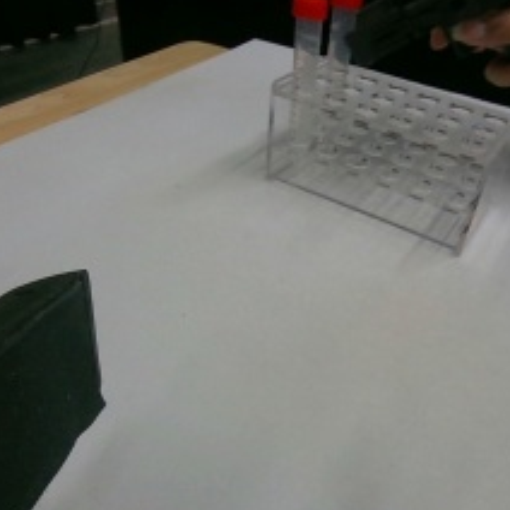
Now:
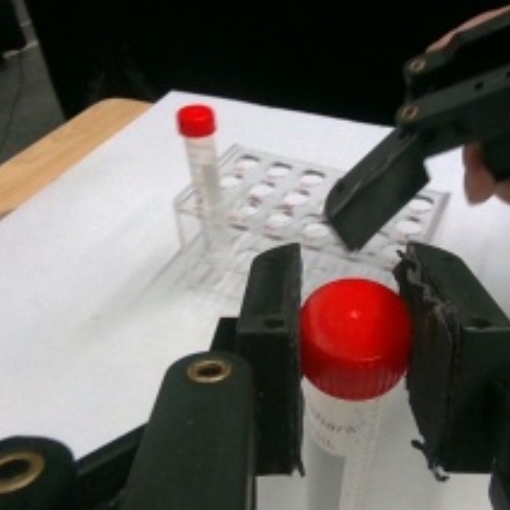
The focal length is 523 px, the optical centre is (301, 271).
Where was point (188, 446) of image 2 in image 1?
on the gripper
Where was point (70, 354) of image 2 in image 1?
[153, 209]
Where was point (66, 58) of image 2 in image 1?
[140, 29]
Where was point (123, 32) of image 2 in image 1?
[197, 13]
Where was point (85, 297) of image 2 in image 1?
[168, 171]
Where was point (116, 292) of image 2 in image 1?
[197, 172]
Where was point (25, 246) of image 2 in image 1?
[115, 128]
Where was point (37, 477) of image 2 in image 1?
on the gripper
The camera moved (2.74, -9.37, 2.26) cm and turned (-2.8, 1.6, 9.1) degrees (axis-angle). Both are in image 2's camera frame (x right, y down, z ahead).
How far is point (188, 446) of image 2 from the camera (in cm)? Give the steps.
Same point in image 1: it moves with the camera, so can't triangulate
Depth by eye ≈ 5.7 cm
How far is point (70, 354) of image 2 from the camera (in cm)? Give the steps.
Same point in image 1: (153, 209)
Lens distortion: small
Without the rotation = (153, 209) rotated by (2.8, -1.6, -9.1) degrees = (126, 208)
Shift in y = 208 - 354 = -146 px
Pixels from centre = 208 - 271 = -63 px
Depth = (focal length × move down - pixels from centre × move ahead) / shift = (523 × (-9.37) - (-63) × 2.26) / (-146) = (-4900.51 - (-142.38)) / (-146) = -4758.13 / (-146) = 32.6 cm
